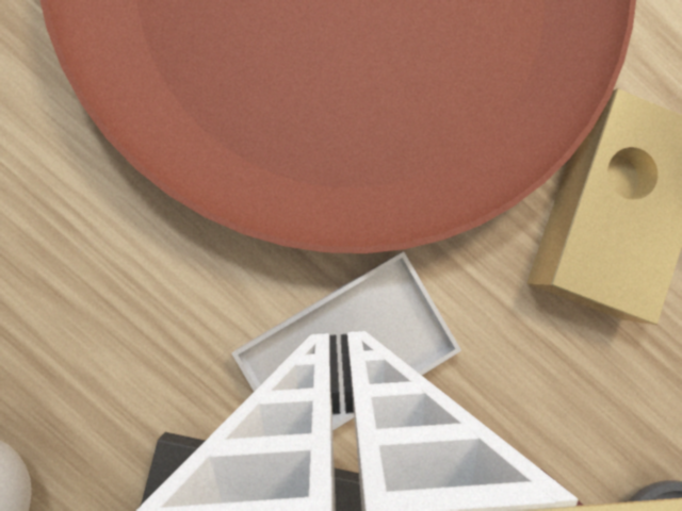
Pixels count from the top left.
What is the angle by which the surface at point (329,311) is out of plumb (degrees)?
90 deg.
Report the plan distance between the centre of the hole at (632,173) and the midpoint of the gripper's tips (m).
0.144 m.
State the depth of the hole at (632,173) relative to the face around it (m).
0.011 m.
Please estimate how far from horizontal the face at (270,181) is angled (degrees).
26 deg.
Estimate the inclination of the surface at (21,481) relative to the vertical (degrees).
16 deg.
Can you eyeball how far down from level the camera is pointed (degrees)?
85 deg.
